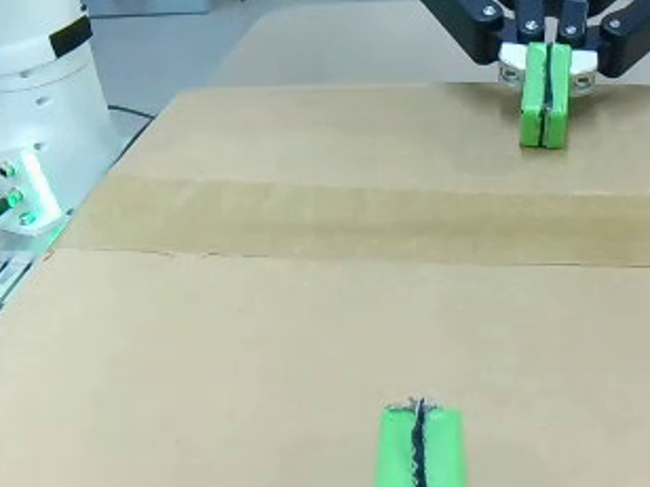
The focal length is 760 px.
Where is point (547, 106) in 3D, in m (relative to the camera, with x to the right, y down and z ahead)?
(0.083, -0.051, 0.275)

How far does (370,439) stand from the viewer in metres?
0.177

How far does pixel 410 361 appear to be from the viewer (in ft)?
0.649

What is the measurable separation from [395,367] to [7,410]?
4.26 inches

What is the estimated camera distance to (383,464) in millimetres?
126

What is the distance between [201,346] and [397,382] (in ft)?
0.188

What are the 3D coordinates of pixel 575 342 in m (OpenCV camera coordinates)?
(0.066, 0.026, 0.195)

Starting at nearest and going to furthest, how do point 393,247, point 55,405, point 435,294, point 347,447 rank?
1. point 347,447
2. point 55,405
3. point 435,294
4. point 393,247

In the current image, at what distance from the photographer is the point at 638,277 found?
21.4cm

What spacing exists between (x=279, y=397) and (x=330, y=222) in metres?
0.080

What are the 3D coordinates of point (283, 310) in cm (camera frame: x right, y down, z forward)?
(-1.2, 1.9, 22.0)

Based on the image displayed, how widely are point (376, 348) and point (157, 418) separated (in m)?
0.061

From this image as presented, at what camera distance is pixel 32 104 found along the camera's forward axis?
27.36 inches

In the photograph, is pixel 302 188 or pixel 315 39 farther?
pixel 315 39

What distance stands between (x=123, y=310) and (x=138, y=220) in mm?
52

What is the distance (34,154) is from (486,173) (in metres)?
0.561

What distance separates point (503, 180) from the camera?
0.876 feet

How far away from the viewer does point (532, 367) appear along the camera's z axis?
189mm

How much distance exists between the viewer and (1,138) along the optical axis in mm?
720

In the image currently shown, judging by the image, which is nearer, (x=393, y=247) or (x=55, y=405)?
(x=55, y=405)

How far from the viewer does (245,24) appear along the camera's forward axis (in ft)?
11.807

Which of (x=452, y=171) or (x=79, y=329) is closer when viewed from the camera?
(x=79, y=329)

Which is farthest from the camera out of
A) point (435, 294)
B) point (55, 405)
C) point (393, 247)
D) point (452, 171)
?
point (452, 171)
